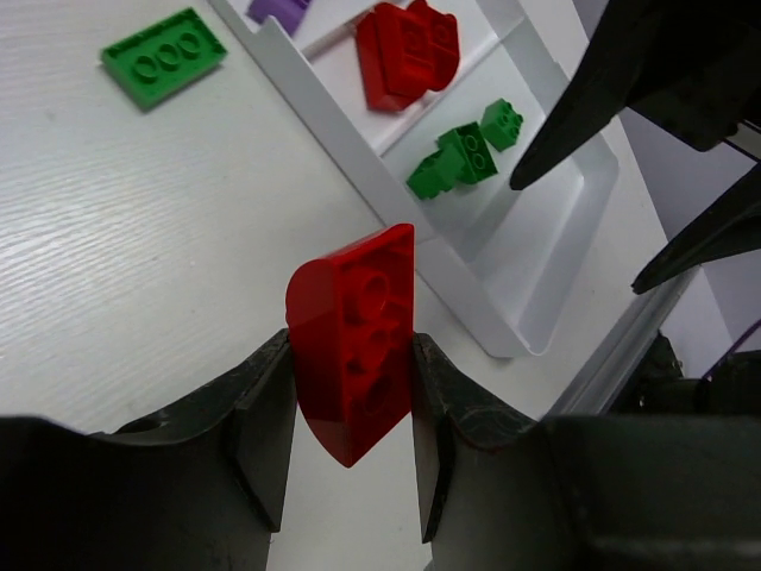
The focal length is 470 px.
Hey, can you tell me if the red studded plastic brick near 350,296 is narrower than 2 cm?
No.
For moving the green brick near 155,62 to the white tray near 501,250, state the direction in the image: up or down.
Down.
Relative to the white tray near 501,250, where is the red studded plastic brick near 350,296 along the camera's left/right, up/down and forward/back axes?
Left: 12.0 cm, down: 3.7 cm and back: 30.2 cm.
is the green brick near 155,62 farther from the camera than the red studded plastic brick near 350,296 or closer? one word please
Farther.
